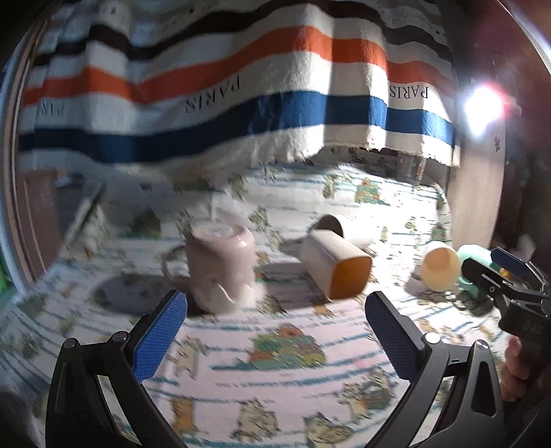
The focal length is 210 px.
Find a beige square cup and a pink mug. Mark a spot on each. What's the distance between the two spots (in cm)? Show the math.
Beige square cup: pixel (336, 269), depth: about 25.3 cm
Pink mug: pixel (220, 265), depth: about 21.1 cm
Offset in the image plane: about 13.3 cm
Depth offset = 25.3 - 21.1 = 4.2 cm
Total distance = sqrt(offset in the image plane^2 + depth offset^2) = sqrt(13.3^2 + 4.2^2) = 13.9 cm
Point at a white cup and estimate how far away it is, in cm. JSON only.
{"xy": [348, 229], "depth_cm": 35.9}
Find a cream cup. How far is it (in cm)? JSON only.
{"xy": [441, 271], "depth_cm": 26.3}
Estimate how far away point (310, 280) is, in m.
0.32
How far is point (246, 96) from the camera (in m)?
0.28
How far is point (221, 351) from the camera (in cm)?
18.1
